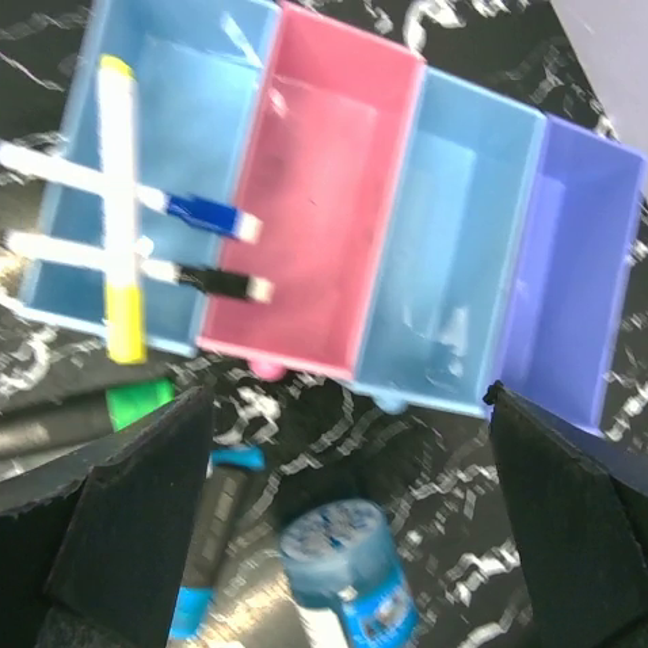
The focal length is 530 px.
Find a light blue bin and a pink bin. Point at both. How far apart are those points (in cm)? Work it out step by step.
Light blue bin: pixel (443, 285), depth: about 35.0 cm
Pink bin: pixel (319, 175), depth: about 32.4 cm
Difference across the image: about 10.3 cm
Depth difference = 35.0 - 32.4 = 2.6 cm
Straight-line distance = sqrt(difference across the image^2 + depth difference^2) = sqrt(10.3^2 + 2.6^2) = 10.6 cm
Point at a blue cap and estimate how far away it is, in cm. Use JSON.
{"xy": [193, 599], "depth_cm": 29.9}
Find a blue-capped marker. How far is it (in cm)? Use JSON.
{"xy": [202, 213], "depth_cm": 22.9}
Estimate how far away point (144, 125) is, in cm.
29.9
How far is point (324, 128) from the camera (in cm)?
32.3
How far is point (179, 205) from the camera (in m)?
0.228
